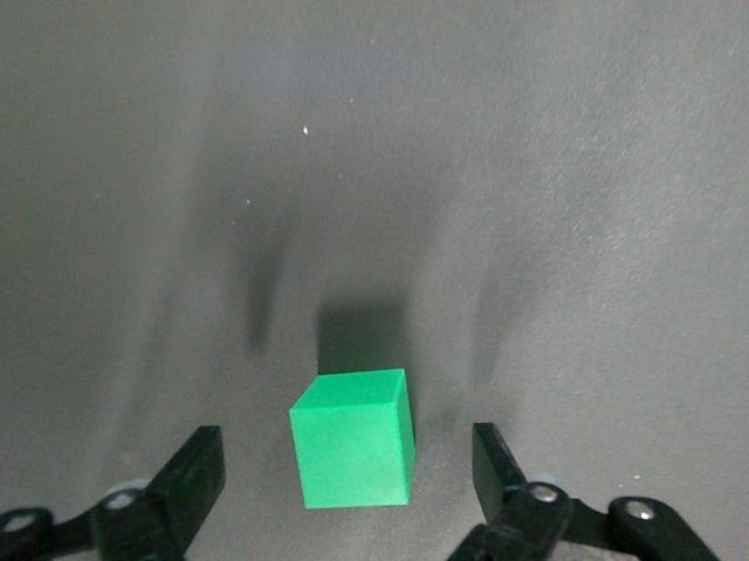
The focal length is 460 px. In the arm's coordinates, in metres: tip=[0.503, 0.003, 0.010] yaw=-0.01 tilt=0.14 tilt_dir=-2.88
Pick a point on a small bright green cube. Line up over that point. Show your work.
Small bright green cube: pixel (352, 429)
Spot straight below the gripper: (349, 456)
Gap right in the picture ≈ 0.005 m
Gap up in the picture ≈ 0.017 m
Picture right, in the arm's axes = (cos(yaw), sin(yaw)) = (cos(-0.01), sin(-0.01)) = (1.000, -0.010)
Picture up, in the arm's axes = (-sin(yaw), cos(yaw)) = (0.010, 1.000)
Move = gap right × picture right + gap up × picture up = 0.005 × (1.000, -0.010) + 0.017 × (0.010, 1.000) = (0.005, 0.017) m
Goal = tip + move = (0.503, 0.003) + (0.005, 0.017) = (0.508, 0.020) m
Length of the move = √(0.005² + 0.017²) = 0.018 m
Lined up before the move (within 0.02 m)? 0.018 < 0.02, so yes
